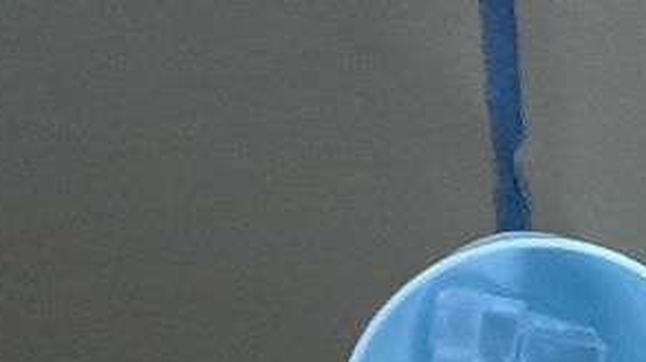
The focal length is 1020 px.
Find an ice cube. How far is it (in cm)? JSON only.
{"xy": [475, 338], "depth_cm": 25.8}
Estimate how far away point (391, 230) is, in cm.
27.2
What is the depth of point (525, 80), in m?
0.269
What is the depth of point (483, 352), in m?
0.258
